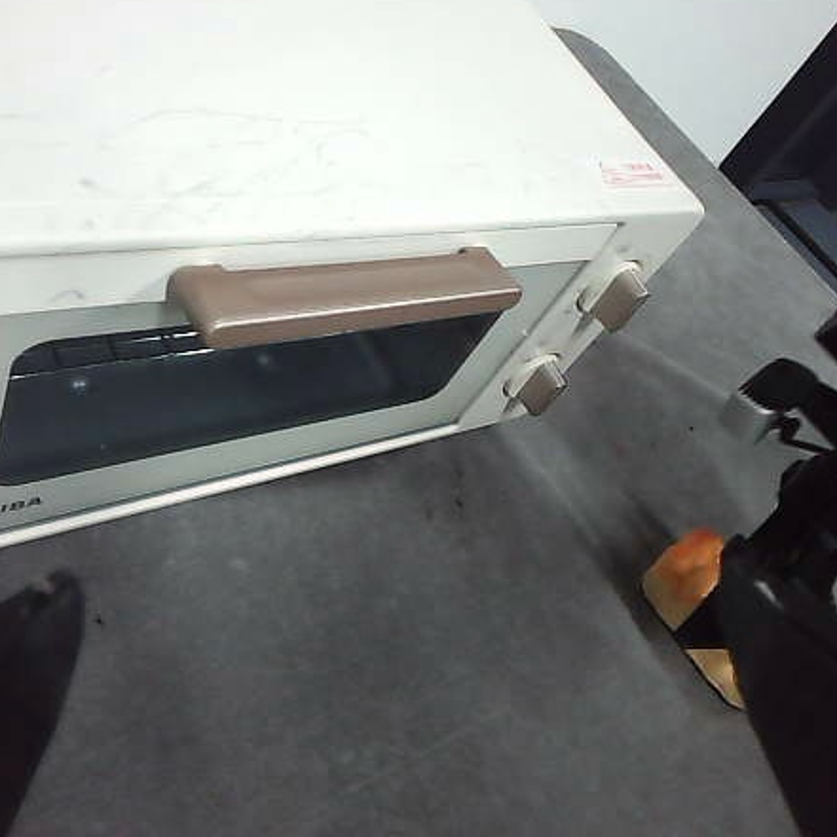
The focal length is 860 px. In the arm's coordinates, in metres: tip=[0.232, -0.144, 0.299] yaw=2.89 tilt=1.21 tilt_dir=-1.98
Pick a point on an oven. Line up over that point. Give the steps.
Oven: pixel (202, 99)
Where the gripper would land: below the picture
Offset right in the picture ≈ -0.055 m
Offset up in the picture ≈ 0.214 m
Picture right, in the arm's axes = (cos(yaw), sin(yaw)) = (cos(2.89), sin(2.89)) = (-0.969, 0.249)
Picture up, in the arm's axes = (-sin(yaw), cos(yaw)) = (-0.249, -0.969)
Move = offset right * picture right + offset up * picture up = -0.055 * (-0.969, 0.249) + 0.214 * (-0.249, -0.969) = (0.000, -0.221) m
Target = tip + move = (0.232, -0.144) + (0.000, -0.221) = (0.232, -0.365) m
Distance to move = sqrt(0.000^2 + (-0.221)^2) = 0.221 m
Lined up to begin with (within 0.02 m)? 0.221 >= 0.02, so no
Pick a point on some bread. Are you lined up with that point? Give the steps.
Bread: pixel (689, 583)
Where the gripper would land: below the picture
Offset right in the picture ≈ 0.275 m
Offset up in the picture ≈ 0.218 m
Picture right, in the arm's axes = (cos(yaw), sin(yaw)) = (cos(2.89), sin(2.89)) = (-0.969, 0.249)
Picture up, in the arm's axes = (-sin(yaw), cos(yaw)) = (-0.249, -0.969)
Move = offset right * picture right + offset up * picture up = 0.275 * (-0.969, 0.249) + 0.218 * (-0.249, -0.969) = (-0.321, -0.143) m
Target = tip + move = (0.232, -0.144) + (-0.321, -0.143) = (-0.089, -0.287) m
Distance to move = sqrt((-0.321)^2 + (-0.143)^2) = 0.351 m
Lined up (within 0.02 m)? 0.351 >= 0.02, so no
